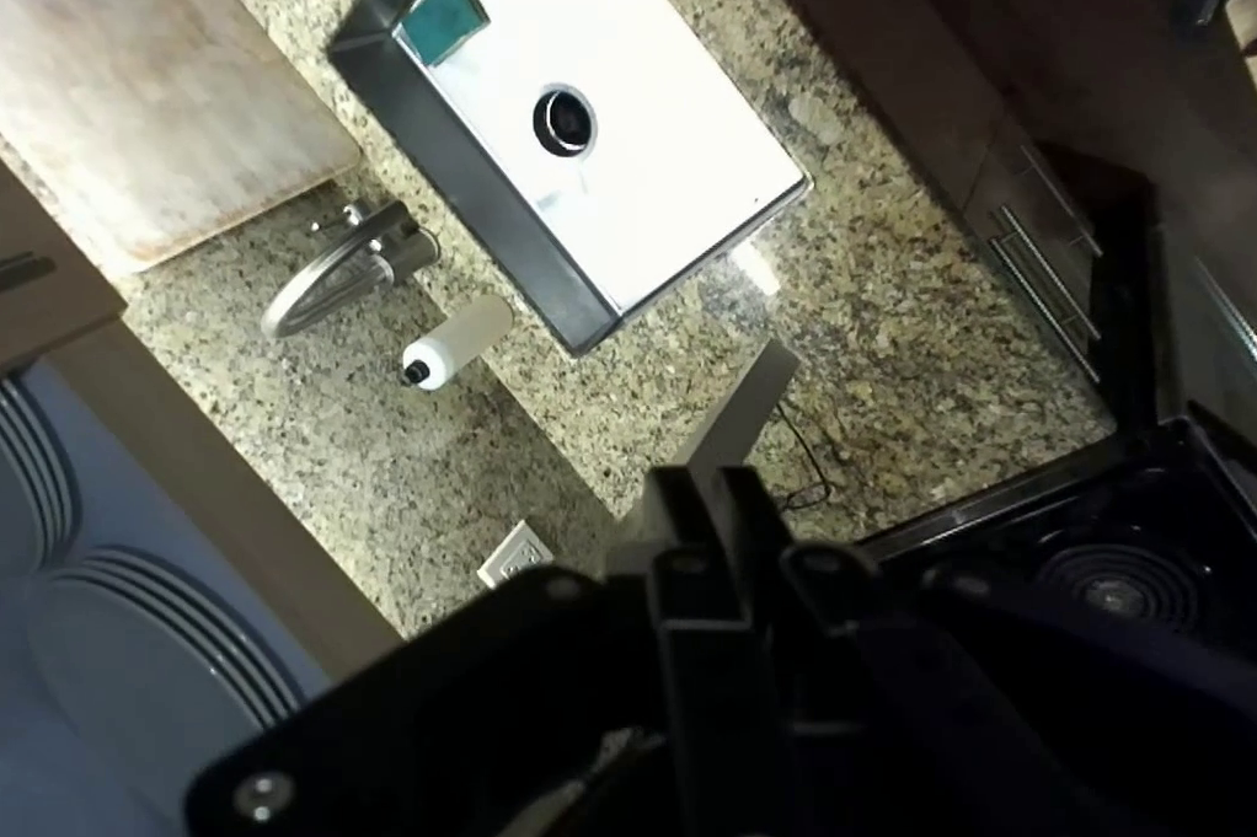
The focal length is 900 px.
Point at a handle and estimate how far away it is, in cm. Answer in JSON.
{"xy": [1000, 247], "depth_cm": 95.1}
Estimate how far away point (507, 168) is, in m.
1.298
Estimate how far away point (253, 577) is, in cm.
62.7
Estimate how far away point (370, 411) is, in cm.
113.0
